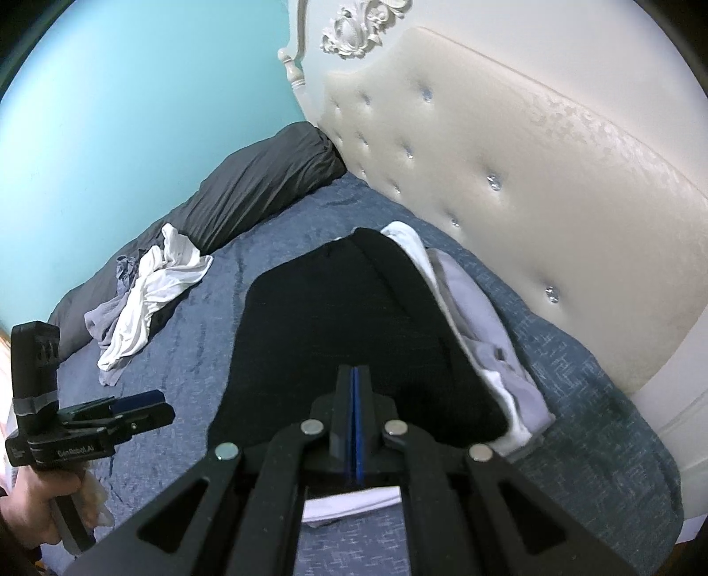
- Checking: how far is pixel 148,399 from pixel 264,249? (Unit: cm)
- Best guess: 56.3 cm.
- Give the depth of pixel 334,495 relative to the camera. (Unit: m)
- Roughly 0.157 m from the viewpoint.
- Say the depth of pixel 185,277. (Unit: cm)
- About 71.6 cm from the camera.
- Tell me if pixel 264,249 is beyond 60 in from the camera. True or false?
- False.
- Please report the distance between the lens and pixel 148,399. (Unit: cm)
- Close to 19.7 cm.
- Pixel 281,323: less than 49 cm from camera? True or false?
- True.
